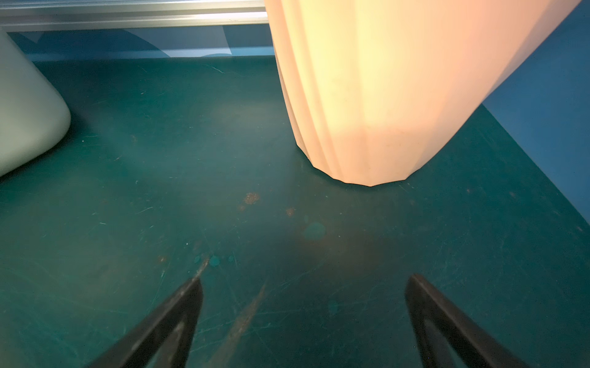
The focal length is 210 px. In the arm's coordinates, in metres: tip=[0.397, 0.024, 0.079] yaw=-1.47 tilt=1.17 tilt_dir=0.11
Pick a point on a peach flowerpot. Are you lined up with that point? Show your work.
Peach flowerpot: pixel (383, 95)
Going straight down, the gripper lands at: (297, 311)
Error right in the image: about 0.050 m
Error up in the image: about 0.080 m
Image right, in the arm's axes = (cos(yaw), sin(yaw)) = (cos(-1.47), sin(-1.47)) = (0.101, -0.995)
Image up, in the arm's axes = (-sin(yaw), cos(yaw)) = (0.995, 0.101)
Move = error right * image right + error up * image up = 0.050 * (0.101, -0.995) + 0.080 * (0.995, 0.101) = (0.085, -0.042) m
New position = tip + move = (0.397, 0.024) + (0.085, -0.042) = (0.482, -0.018) m
Distance to move = sqrt(0.085^2 + (-0.042)^2) = 0.095 m
Lined up (within 0.02 m)? 0.095 >= 0.02, so no
